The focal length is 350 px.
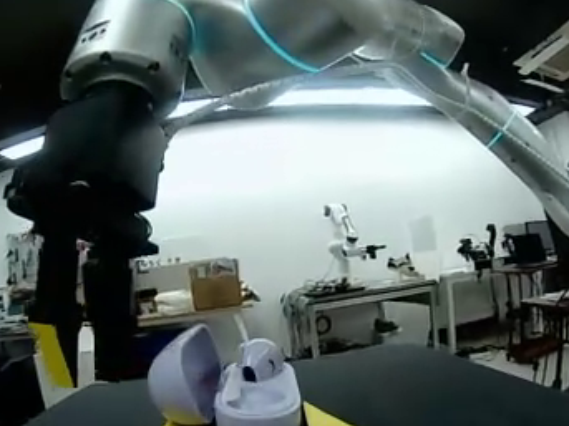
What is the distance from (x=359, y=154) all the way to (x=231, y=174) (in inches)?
49.69

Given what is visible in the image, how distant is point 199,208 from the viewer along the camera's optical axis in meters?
3.126

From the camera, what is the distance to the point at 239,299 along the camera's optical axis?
241.3 centimetres

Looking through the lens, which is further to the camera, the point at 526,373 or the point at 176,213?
the point at 176,213

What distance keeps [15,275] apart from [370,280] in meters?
3.429

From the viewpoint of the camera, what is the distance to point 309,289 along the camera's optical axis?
2352mm

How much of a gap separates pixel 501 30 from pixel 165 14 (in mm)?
4018

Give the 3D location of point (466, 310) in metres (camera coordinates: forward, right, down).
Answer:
(3.161, 1.899, 0.929)

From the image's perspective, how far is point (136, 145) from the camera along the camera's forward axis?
0.684 ft

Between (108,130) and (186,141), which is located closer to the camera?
(108,130)

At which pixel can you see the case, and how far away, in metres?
(254, 421), 0.072 metres

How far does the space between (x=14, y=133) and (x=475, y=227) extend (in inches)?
189.96

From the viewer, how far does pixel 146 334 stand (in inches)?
98.30

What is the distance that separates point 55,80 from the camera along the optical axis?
8.972 ft

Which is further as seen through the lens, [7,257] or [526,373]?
[7,257]

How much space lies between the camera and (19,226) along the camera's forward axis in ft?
9.566

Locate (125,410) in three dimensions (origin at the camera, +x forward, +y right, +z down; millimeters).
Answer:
(423, -240, 288)

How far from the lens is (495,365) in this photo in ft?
7.250
